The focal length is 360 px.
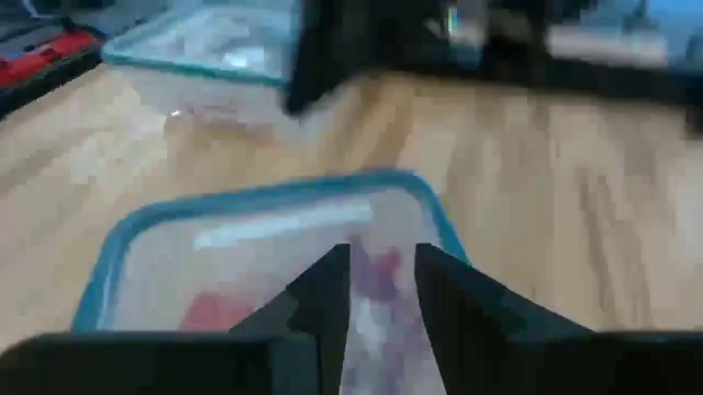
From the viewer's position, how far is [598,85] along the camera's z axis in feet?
1.30

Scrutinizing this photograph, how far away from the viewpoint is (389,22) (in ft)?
0.62

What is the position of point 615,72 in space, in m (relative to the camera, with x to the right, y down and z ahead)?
(0.287, -0.141, 0.387)

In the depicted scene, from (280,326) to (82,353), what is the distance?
0.03 meters

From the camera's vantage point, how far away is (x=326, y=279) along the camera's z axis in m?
0.08

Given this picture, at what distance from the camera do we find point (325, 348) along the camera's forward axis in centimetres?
6.3

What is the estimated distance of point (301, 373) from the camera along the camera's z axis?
45mm

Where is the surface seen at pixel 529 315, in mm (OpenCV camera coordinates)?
(31, 20, 63)

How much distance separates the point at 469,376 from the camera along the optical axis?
7.1 cm

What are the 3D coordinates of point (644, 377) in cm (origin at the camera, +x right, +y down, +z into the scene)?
(2.9, 1.8, 3.6)

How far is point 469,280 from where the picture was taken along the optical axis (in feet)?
0.26

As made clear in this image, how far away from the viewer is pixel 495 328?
60 millimetres

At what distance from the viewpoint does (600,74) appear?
0.39 meters

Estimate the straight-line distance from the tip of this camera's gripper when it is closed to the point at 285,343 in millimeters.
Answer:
74

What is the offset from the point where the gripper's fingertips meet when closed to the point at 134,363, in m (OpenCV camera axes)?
(-0.032, -0.003, -0.075)

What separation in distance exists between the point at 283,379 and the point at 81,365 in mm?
20
